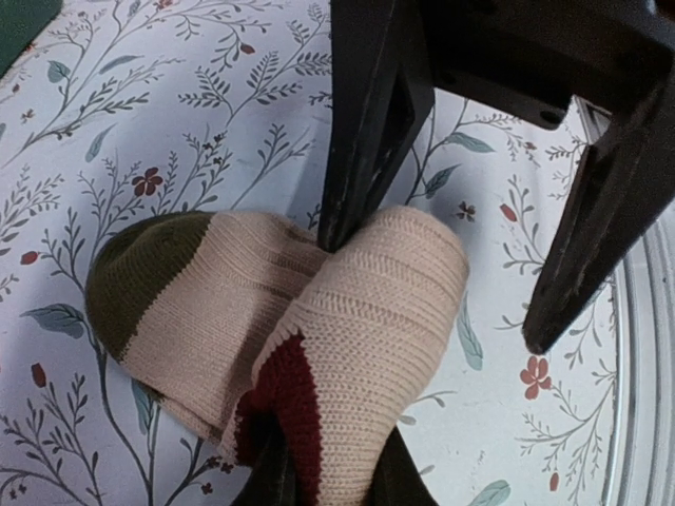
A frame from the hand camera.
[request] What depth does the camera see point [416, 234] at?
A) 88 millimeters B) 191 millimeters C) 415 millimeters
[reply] A) 88 millimeters
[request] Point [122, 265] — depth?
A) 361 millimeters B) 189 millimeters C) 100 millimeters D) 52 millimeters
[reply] C) 100 millimeters
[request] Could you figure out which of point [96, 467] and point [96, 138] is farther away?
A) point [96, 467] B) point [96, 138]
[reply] B) point [96, 138]
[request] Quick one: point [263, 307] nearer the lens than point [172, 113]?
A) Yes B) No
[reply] A) Yes
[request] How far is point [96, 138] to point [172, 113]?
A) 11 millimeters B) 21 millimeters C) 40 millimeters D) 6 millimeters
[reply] C) 40 millimeters
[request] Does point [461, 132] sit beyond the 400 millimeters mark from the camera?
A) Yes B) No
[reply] B) No
